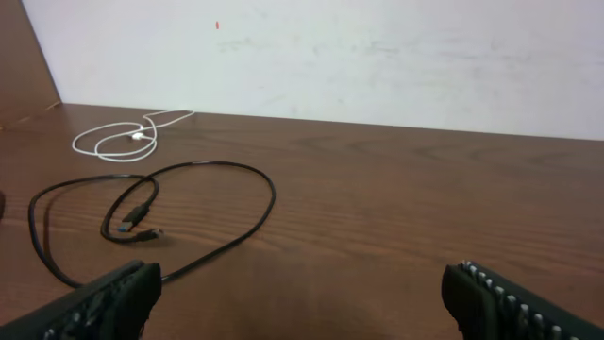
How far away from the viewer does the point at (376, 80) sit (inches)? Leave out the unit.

22.5

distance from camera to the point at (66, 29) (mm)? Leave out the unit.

568

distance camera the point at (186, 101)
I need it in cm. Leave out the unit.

62.1

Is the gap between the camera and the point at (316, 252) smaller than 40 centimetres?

Yes

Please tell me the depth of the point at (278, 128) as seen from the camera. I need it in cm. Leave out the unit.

57.5

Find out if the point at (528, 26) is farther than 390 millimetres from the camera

Yes

